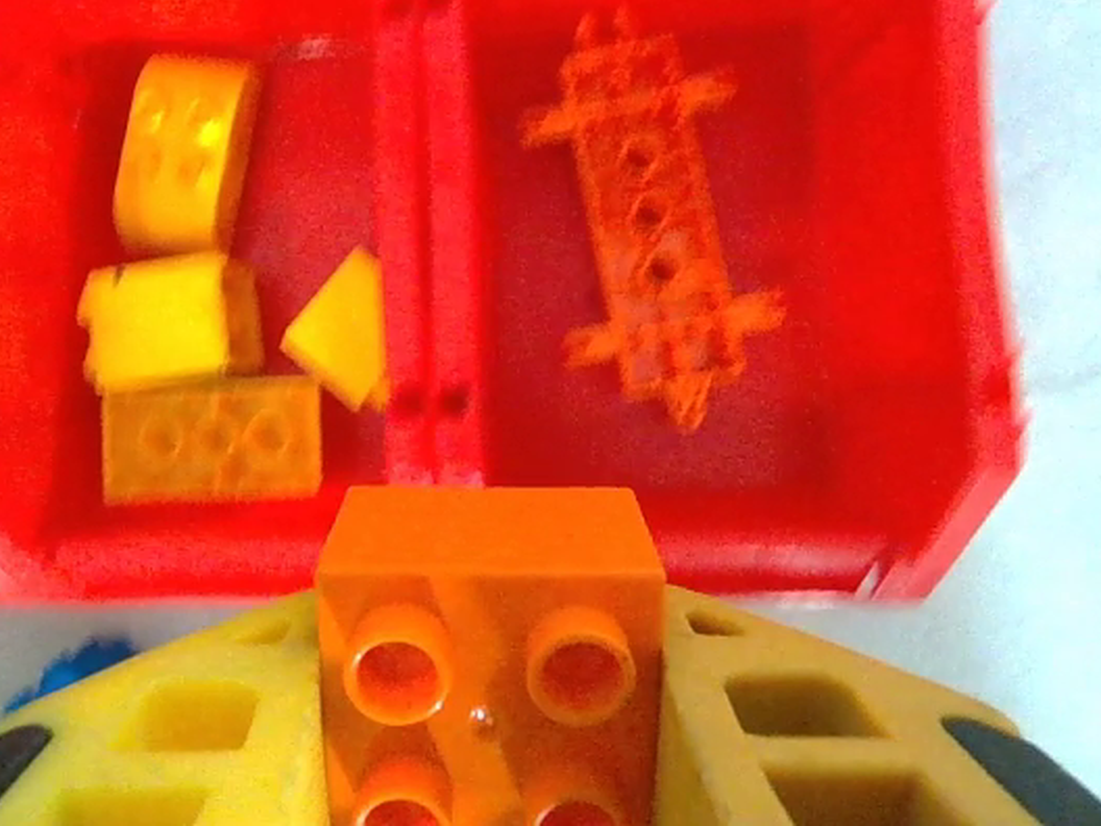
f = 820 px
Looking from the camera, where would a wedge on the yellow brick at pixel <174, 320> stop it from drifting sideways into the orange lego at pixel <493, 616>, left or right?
right

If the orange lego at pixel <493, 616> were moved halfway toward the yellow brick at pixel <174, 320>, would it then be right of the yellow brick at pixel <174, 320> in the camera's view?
yes

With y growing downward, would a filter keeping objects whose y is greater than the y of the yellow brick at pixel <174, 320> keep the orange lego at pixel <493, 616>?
yes

